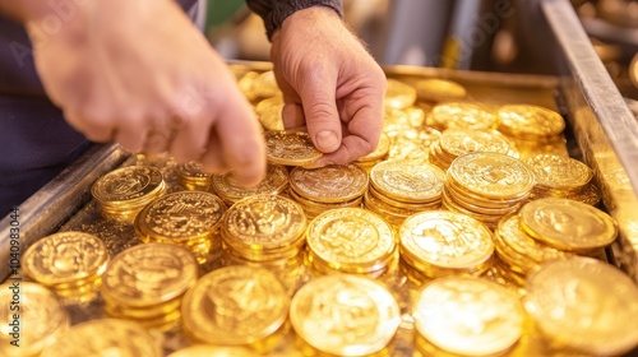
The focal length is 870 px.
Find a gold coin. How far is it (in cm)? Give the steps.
Location: (235, 306)
Edge pixels: (183, 315), (287, 296)
Span in pixels = sqrt((287 - 183)**2 + (315 - 296)**2) = 106 px
Actual span ~ 3.7 cm
Depth = focal length * actual span / span in pixels = 870 * 3.7 / 106 = 30.4 cm
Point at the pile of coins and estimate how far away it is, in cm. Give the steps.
Location: (149, 284)
Edge pixels: (105, 309), (194, 259)
Span in pixels = sqrt((194 - 105)**2 + (309 - 259)**2) = 102 px
Actual span ~ 3.7 cm
Depth = focal length * actual span / span in pixels = 870 * 3.7 / 102 = 31.6 cm
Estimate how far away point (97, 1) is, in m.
0.260
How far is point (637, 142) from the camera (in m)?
0.349
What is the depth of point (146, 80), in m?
0.264
